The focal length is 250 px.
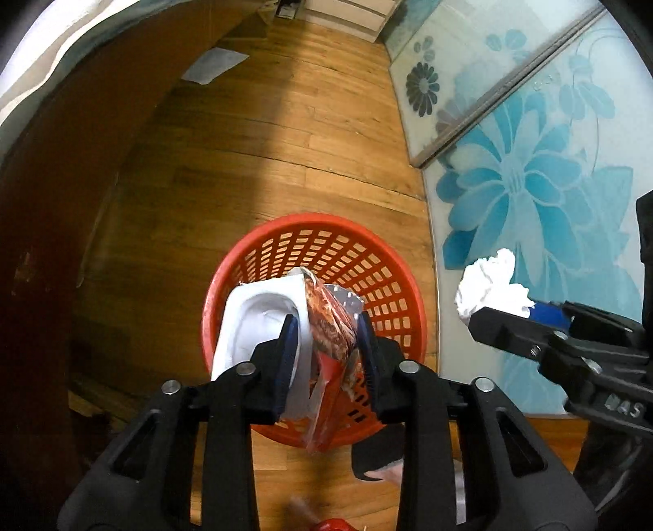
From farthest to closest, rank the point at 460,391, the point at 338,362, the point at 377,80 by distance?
the point at 377,80 → the point at 338,362 → the point at 460,391

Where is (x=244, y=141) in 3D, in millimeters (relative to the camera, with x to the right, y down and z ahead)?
(-219, -331, 590)

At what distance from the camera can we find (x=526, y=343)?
0.096 metres

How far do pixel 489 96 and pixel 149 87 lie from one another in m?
0.740

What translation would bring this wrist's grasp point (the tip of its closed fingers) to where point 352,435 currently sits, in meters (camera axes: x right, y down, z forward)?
(0.031, 0.172, 0.127)

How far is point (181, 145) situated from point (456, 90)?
824 mm

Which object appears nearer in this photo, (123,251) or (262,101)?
(123,251)

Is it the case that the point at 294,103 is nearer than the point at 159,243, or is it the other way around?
the point at 159,243

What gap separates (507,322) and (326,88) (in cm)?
96.5

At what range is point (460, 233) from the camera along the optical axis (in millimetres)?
607

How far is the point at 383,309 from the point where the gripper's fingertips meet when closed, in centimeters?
27.1

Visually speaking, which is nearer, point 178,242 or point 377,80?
point 178,242

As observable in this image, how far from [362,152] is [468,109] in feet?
1.199

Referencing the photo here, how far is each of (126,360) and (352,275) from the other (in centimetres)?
48.3

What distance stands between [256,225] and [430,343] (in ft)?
1.767

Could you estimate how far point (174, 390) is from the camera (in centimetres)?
6.2

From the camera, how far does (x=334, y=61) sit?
865 millimetres

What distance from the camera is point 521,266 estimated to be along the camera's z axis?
417mm

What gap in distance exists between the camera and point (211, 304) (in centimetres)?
24.8

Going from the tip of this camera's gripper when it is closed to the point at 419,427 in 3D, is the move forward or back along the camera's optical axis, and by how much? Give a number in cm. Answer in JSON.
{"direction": "back", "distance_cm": 7.9}

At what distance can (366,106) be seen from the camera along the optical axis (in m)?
0.819

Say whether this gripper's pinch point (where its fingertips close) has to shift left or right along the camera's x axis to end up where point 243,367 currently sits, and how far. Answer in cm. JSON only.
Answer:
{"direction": "left", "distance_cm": 2.8}

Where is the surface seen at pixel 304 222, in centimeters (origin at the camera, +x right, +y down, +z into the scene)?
(-2.7, -5.1, 29.9)

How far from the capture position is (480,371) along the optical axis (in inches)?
18.37

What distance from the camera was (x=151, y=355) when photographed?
1.275 feet

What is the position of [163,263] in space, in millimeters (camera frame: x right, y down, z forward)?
(-339, -5, 447)

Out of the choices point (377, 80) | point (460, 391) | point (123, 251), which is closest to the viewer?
point (460, 391)
